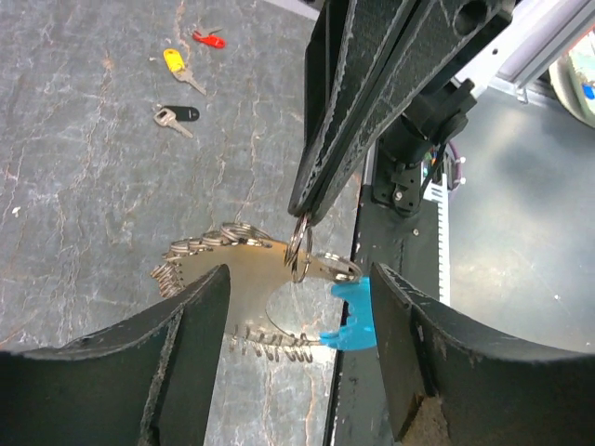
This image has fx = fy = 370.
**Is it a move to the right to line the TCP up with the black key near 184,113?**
no

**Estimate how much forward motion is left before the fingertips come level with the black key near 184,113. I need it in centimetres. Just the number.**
32.7

